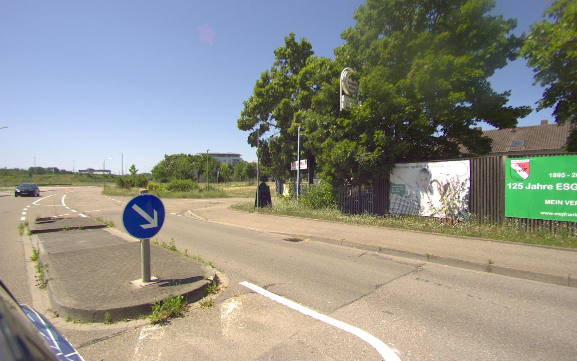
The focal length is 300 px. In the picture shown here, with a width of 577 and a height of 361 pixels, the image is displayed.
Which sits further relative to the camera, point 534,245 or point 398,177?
point 398,177

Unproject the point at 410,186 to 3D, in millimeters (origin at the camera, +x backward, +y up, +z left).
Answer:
(-9855, -205, -4158)

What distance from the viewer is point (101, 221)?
12.4 meters

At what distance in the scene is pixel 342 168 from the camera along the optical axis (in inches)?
419

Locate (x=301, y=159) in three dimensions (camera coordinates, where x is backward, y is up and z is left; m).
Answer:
(-17.39, 1.11, -1.00)

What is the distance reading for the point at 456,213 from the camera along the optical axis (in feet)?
28.8

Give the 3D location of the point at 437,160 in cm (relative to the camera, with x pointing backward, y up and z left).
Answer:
(-1104, 67, -566)

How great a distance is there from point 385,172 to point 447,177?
5.84 feet

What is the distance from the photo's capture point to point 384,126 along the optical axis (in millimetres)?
10088

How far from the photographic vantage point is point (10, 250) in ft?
23.0

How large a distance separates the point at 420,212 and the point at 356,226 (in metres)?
2.11

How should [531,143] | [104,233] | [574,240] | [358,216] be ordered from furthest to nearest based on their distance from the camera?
[531,143] > [358,216] > [104,233] > [574,240]

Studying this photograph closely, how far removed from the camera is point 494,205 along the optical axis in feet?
26.4

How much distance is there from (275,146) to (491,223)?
1560cm

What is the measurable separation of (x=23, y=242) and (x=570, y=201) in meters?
13.5

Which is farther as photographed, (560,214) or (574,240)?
(560,214)

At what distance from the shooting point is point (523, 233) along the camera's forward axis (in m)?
6.83

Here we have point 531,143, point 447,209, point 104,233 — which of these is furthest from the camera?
point 531,143

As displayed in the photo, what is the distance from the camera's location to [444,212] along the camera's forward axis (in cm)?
902

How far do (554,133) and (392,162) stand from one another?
32.5 meters

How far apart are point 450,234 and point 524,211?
6.09 feet

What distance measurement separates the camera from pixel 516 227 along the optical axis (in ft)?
24.7

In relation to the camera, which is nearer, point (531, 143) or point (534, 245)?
point (534, 245)
